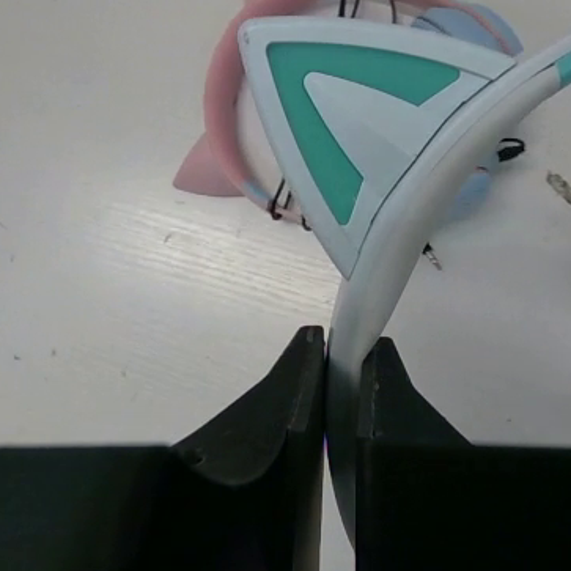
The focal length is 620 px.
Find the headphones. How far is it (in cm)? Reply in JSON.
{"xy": [213, 169], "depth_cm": 40.8}
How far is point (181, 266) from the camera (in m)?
0.42
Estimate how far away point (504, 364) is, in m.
0.42
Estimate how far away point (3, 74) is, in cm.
43.3
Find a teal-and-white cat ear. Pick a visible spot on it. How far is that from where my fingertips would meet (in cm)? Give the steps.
Where the fingertips would meet: at (347, 345), depth ≈ 14.9 cm
Teal-and-white cat ear: at (353, 96), depth ≈ 11.6 cm
Forward = object depth - fingertip depth = 11.6 - 14.9 = -3.3 cm
Right of the fingertips ≈ 0.2 cm
Down from the fingertips ≈ -5.0 cm
Distance = sqrt(forward^2 + right^2 + down^2) = sqrt((-3.3)^2 + 0.2^2 + (-5.0)^2) = 6.0 cm
